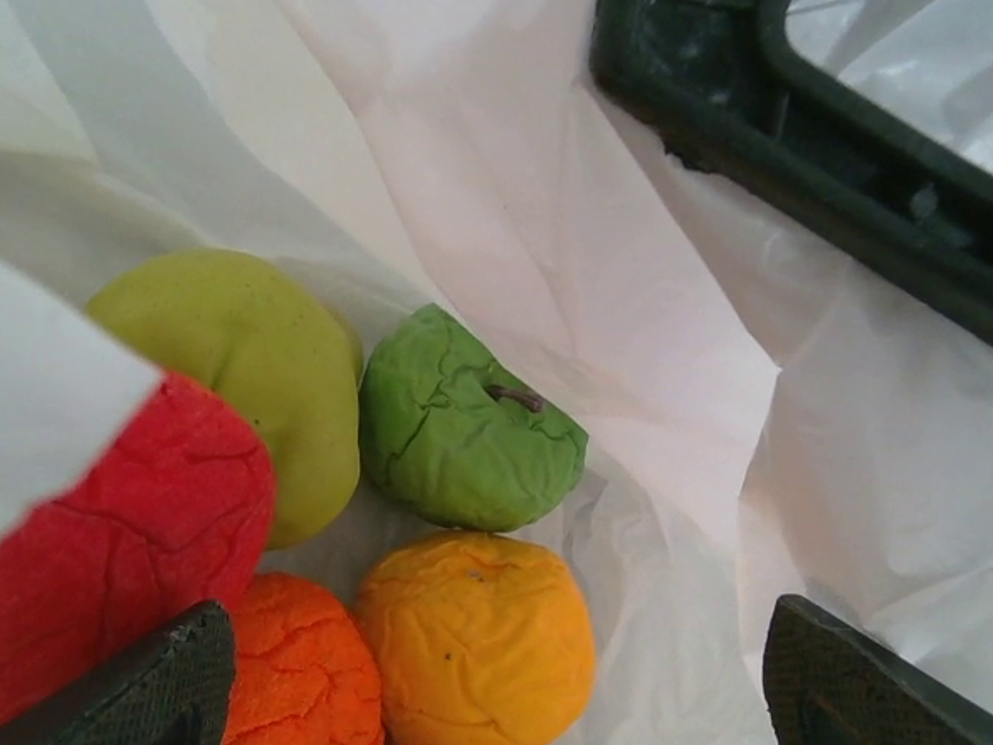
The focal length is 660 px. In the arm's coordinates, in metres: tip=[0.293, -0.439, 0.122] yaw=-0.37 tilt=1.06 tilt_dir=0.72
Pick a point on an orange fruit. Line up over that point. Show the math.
Orange fruit: at (299, 715)
Where the gripper would land: (320, 651)
Gap right in the picture ≈ -0.004 m
Gap up in the picture ≈ -0.012 m
Picture right, in the arm's axes = (cos(yaw), sin(yaw)) = (cos(-0.37), sin(-0.37)) = (0.932, -0.362)
Picture up, in the arm's axes = (-sin(yaw), cos(yaw)) = (0.362, 0.932)
Move = gap right × picture right + gap up × picture up = -0.004 × (0.932, -0.362) + (-0.012) × (0.362, 0.932) = (-0.008, -0.010) m
New position = tip + move = (0.293, -0.439) + (-0.008, -0.010) = (0.285, -0.449) m
Length of the move = √((-0.008)² + (-0.010)²) = 0.013 m
Lined up before the move (within 0.02 m)? 0.013 < 0.02, so yes
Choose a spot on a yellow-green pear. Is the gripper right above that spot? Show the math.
Yellow-green pear: at (249, 362)
Where the gripper would land: (320, 651)
Gap right in the picture ≈ -0.027 m
Gap up in the picture ≈ 0.057 m
Picture right, in the arm's axes = (cos(yaw), sin(yaw)) = (cos(-0.37), sin(-0.37)) = (0.932, -0.362)
Picture up, in the arm's axes = (-sin(yaw), cos(yaw)) = (0.362, 0.932)
Move = gap right × picture right + gap up × picture up = -0.027 × (0.932, -0.362) + 0.057 × (0.362, 0.932) = (-0.005, 0.063) m
New position = tip + move = (0.293, -0.439) + (-0.005, 0.063) = (0.288, -0.376) m
Length of the move = √((-0.005)² + 0.063²) = 0.063 m
Lined up (within 0.02 m)? 0.063 ≥ 0.02, so no
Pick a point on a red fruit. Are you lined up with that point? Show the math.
Red fruit: at (106, 555)
Where the gripper would land: (320, 651)
Gap right in the picture ≈ -0.049 m
Gap up in the picture ≈ 0.009 m
Picture right, in the arm's axes = (cos(yaw), sin(yaw)) = (cos(-0.37), sin(-0.37)) = (0.932, -0.362)
Picture up, in the arm's axes = (-sin(yaw), cos(yaw)) = (0.362, 0.932)
Move = gap right × picture right + gap up × picture up = -0.049 × (0.932, -0.362) + 0.009 × (0.362, 0.932) = (-0.042, 0.026) m
New position = tip + move = (0.293, -0.439) + (-0.042, 0.026) = (0.251, -0.413) m
Length of the move = √((-0.042)² + 0.026²) = 0.049 m
Lined up (within 0.02 m)? 0.049 ≥ 0.02, so no
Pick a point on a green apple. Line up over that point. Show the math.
Green apple: at (459, 438)
Where the gripper would land: (320, 651)
Gap right in the picture ≈ 0.032 m
Gap up in the picture ≈ 0.054 m
Picture right, in the arm's axes = (cos(yaw), sin(yaw)) = (cos(-0.37), sin(-0.37)) = (0.932, -0.362)
Picture up, in the arm's axes = (-sin(yaw), cos(yaw)) = (0.362, 0.932)
Move = gap right × picture right + gap up × picture up = 0.032 × (0.932, -0.362) + 0.054 × (0.362, 0.932) = (0.049, 0.039) m
New position = tip + move = (0.293, -0.439) + (0.049, 0.039) = (0.342, -0.400) m
Length of the move = √(0.049² + 0.039²) = 0.063 m
Lined up before the move (within 0.02 m)? 0.063 ≥ 0.02, so no
